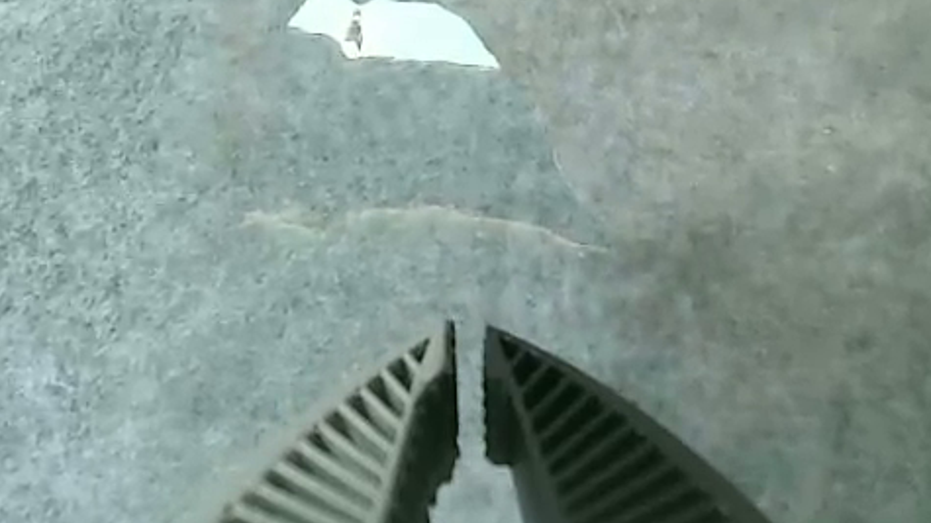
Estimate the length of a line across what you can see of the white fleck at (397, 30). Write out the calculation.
Actual size ≈ 1.4 cm
Endpoints: (390, 60), (405, 1)
Size in the image = √((405 - 390)² + (60 - 1)²) = 61 px
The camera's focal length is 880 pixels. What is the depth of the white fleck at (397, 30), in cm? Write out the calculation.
Distance = focal length · actual size / size in the image = 880 · 1.4 / 61 = 20.2 cm
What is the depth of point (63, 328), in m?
0.205
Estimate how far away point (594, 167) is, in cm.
17.9
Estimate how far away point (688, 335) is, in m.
0.166
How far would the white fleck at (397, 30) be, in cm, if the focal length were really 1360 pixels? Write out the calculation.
Distance = focal length · actual size / size in the image = 1360 · 1.4 / 61 = 31.2 cm
